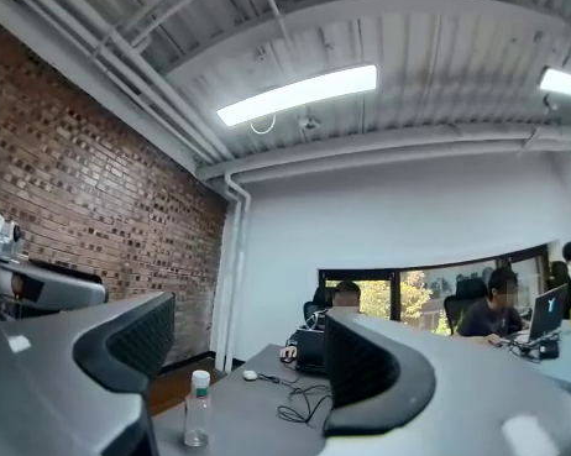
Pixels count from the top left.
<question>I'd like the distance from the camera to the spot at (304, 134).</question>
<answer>2.19 meters</answer>
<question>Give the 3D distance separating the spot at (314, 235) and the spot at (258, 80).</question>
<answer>1.82 meters</answer>
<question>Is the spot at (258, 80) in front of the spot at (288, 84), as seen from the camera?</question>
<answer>nope</answer>
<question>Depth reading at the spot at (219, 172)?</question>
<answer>2.02 meters</answer>
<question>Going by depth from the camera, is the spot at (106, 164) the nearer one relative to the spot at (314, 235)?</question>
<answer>yep</answer>
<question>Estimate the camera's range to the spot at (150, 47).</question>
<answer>0.89 meters</answer>
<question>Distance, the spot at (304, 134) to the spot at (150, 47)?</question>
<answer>1.94 meters</answer>
